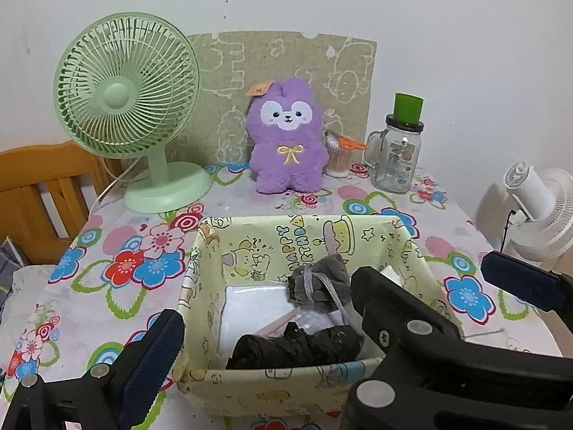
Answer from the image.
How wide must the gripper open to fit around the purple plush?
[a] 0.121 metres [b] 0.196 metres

[a] 0.121 metres

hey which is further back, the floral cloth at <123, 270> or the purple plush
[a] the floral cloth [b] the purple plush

[b] the purple plush

